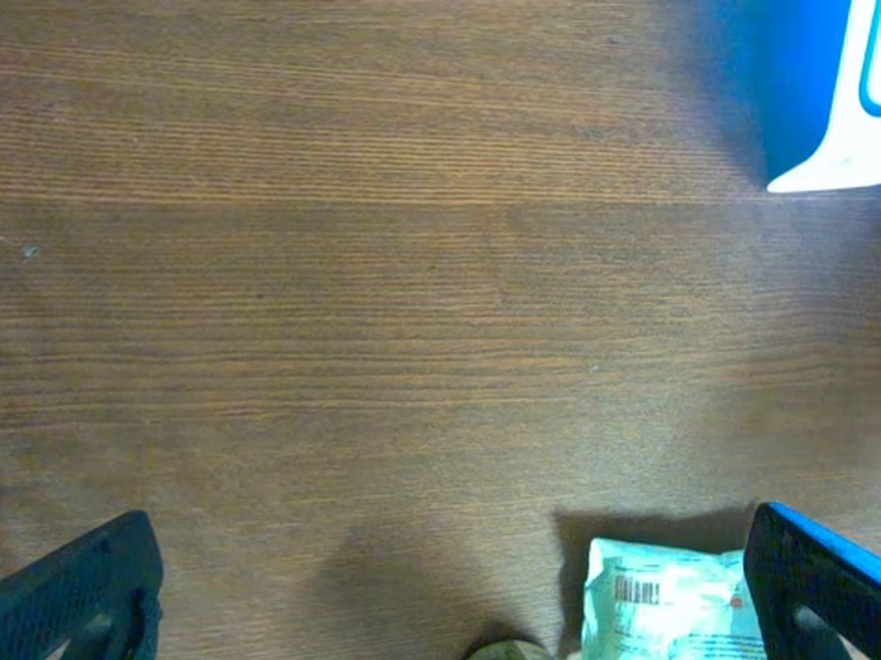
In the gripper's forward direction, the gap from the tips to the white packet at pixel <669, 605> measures 14 cm.
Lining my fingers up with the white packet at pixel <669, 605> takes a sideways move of 11 cm right.
